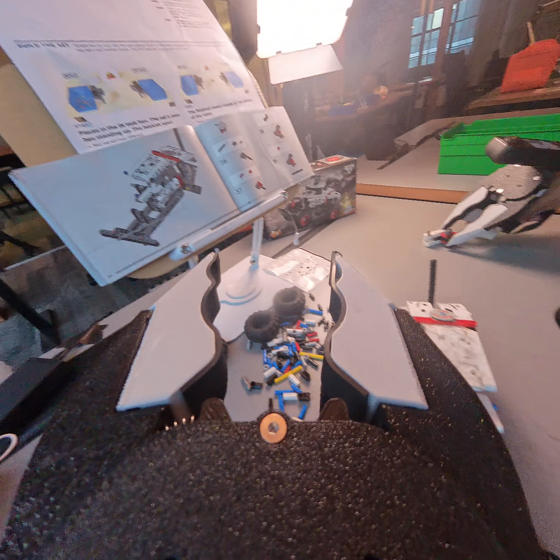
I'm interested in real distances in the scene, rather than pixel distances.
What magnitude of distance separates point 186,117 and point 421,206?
59.1 cm

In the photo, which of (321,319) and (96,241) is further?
(321,319)

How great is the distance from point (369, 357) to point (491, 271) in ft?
1.513

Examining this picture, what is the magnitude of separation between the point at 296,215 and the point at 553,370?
0.507 meters

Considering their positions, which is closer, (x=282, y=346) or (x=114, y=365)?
(x=114, y=365)

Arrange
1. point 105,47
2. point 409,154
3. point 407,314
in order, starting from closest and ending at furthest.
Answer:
point 407,314, point 105,47, point 409,154

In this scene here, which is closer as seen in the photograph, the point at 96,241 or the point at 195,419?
the point at 195,419

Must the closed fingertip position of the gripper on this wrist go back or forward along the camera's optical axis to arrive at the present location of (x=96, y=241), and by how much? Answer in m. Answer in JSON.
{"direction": "forward", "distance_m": 0.094}

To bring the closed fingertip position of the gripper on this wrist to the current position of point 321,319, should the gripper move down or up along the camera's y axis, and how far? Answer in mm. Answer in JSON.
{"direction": "down", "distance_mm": 77}

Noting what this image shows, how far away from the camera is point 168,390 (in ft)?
0.208

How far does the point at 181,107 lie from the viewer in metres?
0.311

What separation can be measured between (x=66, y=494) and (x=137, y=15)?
0.476m

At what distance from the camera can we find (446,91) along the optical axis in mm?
2674

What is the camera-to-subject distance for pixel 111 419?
0.057m

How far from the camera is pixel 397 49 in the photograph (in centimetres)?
239.7

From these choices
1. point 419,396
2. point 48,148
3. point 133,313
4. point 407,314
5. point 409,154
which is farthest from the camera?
point 409,154

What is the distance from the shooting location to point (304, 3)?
47.3 centimetres

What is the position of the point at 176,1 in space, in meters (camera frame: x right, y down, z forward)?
(-0.147, -0.398, 0.336)

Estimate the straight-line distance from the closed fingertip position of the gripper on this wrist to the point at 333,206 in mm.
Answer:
527

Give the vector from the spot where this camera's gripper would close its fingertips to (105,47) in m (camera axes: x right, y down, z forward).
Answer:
(-0.199, -0.251, 0.115)

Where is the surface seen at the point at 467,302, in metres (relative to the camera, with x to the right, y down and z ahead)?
(0.284, 0.033, 0.354)

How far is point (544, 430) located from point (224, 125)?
19.59 inches

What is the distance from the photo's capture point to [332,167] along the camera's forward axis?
0.572m

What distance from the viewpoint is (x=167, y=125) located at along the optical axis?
0.300m

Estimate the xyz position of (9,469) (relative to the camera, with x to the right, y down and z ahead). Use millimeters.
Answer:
(-318, 223, 276)

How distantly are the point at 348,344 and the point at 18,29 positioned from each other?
0.409 metres

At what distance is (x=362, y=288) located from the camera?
10.4 cm
